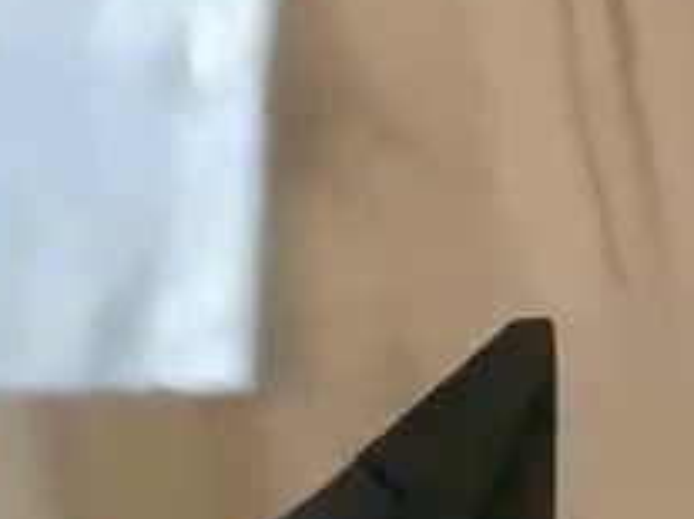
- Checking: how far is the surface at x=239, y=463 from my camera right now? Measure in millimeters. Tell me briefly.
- About 184 millimetres.
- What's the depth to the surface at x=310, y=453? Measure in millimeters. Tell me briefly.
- Depth: 185 millimetres.
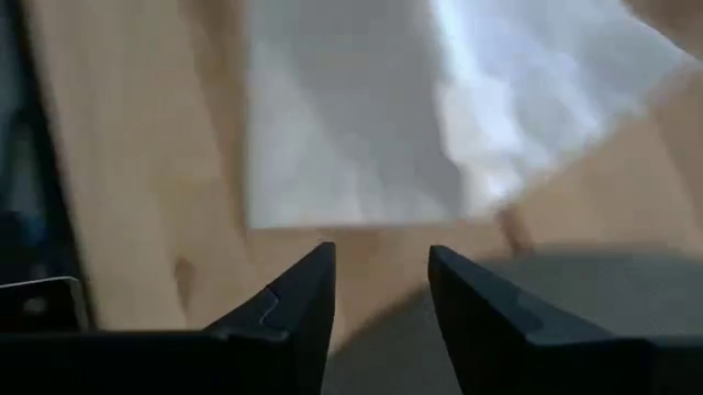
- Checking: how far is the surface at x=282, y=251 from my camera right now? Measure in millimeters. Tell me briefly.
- About 190 millimetres.
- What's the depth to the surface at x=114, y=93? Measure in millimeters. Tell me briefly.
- Depth: 213 millimetres.
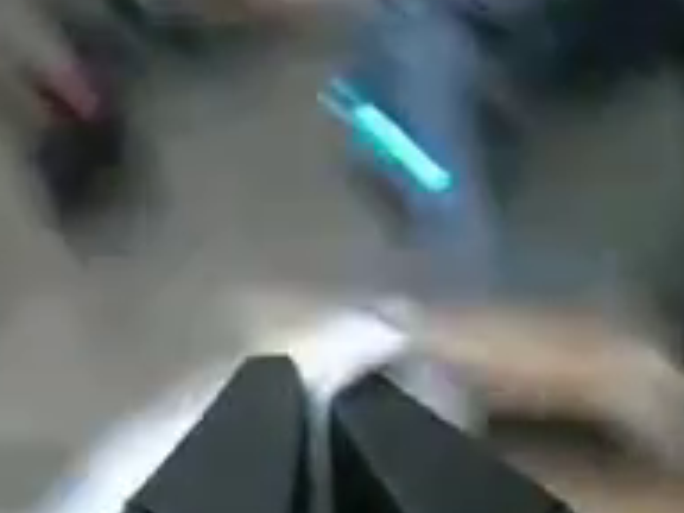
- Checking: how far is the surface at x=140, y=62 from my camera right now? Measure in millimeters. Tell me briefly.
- About 3655 millimetres.
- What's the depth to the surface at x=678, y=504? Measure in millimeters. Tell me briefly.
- Depth: 807 millimetres.
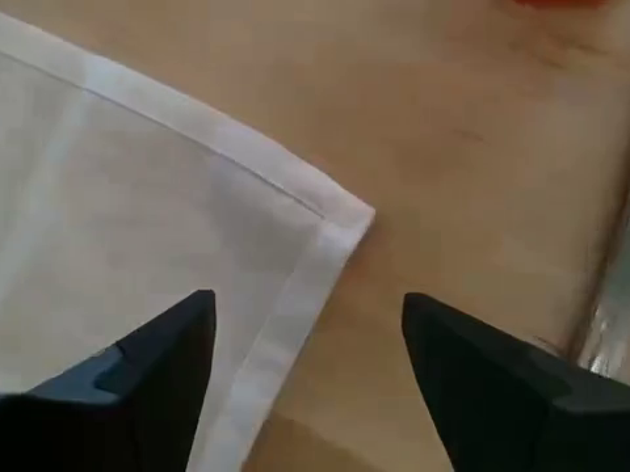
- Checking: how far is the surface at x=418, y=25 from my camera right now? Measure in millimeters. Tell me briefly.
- About 150 millimetres.
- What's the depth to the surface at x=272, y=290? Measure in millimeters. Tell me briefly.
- Depth: 149 millimetres.
